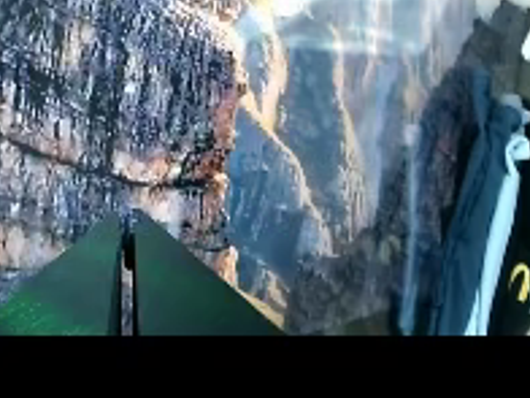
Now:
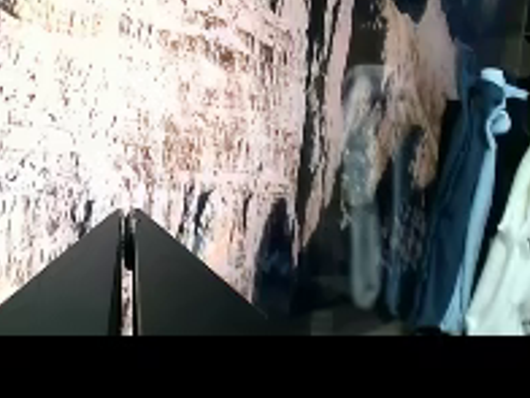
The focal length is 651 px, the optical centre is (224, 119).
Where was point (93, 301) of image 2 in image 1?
on the gripper
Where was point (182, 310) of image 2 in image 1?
on the gripper
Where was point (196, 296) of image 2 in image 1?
on the gripper
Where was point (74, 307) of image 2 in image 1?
on the gripper
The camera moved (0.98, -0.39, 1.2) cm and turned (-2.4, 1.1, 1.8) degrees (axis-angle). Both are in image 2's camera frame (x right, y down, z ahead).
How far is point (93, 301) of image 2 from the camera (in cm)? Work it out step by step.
Match in image 1: it moves with the camera, so can't triangulate
Depth by eye: about 10.9 cm
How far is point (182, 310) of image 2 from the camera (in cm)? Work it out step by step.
Match in image 1: it moves with the camera, so can't triangulate
Depth by eye: about 10.7 cm
